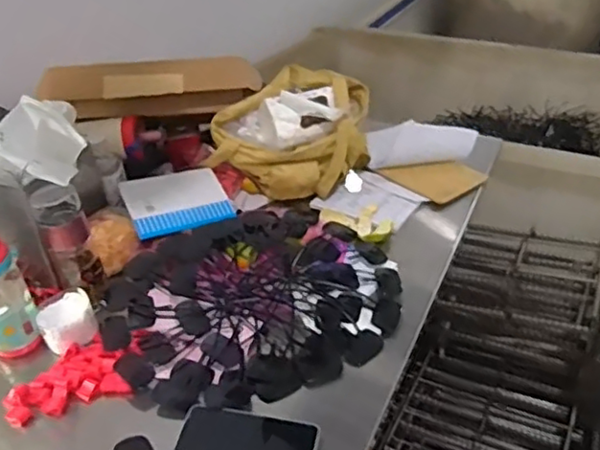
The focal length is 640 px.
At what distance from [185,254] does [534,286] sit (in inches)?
25.68

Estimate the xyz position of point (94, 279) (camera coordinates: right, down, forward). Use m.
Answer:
(-0.299, 0.079, 0.932)

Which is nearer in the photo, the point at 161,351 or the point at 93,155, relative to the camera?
the point at 161,351

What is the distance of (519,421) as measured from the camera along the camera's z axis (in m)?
1.26

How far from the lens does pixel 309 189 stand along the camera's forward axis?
1.14m

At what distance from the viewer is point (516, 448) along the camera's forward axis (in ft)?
4.08

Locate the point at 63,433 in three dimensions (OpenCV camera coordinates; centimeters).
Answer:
(-36.5, 32.2, 99.0)

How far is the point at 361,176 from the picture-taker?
1179mm

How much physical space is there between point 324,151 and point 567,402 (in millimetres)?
686

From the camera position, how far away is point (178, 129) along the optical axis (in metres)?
1.22

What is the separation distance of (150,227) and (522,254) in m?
0.70

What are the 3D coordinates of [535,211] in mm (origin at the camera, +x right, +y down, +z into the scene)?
(526, -31, 1430)

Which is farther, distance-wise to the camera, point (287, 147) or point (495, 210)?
point (495, 210)

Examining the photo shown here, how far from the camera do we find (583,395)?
1.21m

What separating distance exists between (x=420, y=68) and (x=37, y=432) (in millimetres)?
1637

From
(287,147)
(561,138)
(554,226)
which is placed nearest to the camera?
(287,147)

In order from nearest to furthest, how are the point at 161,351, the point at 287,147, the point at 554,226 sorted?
the point at 161,351 < the point at 287,147 < the point at 554,226

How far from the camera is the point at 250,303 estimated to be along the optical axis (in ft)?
2.98

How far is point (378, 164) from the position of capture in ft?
3.93

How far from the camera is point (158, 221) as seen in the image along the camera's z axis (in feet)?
3.38

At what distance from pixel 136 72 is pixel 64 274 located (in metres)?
0.40

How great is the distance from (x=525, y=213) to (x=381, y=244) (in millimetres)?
559

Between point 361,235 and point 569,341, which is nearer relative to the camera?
point 361,235
